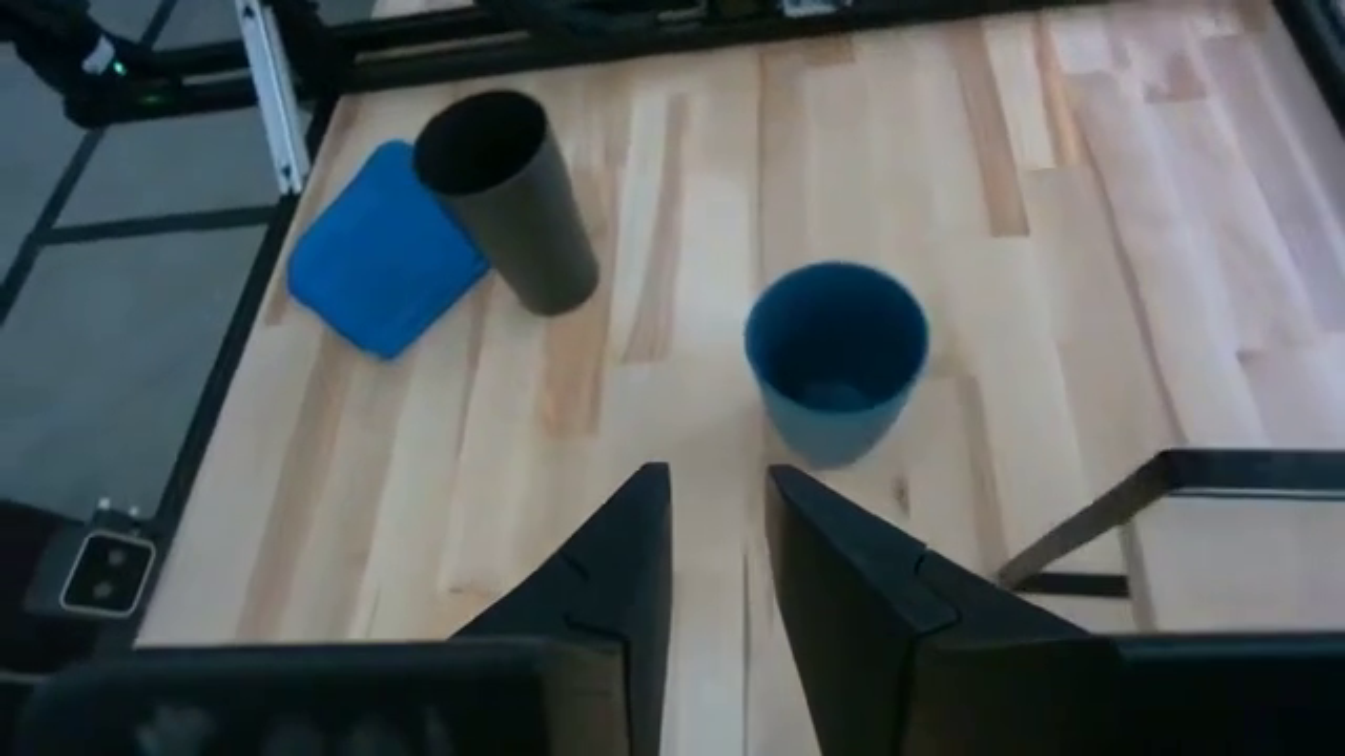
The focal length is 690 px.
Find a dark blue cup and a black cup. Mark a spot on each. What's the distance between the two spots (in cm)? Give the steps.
Dark blue cup: at (837, 326), depth ≈ 35.4 cm
Black cup: at (497, 150), depth ≈ 39.7 cm
Gap in the image plane ≈ 21.4 cm
Depth gap = 39.7 − 35.4 = 4.3 cm
Distance = √(gap in the image plane² + depth gap²) = √(21.4² + 4.3²) = 21.8 cm
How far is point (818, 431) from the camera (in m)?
0.31
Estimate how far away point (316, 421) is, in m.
0.46
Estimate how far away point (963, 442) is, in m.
0.37
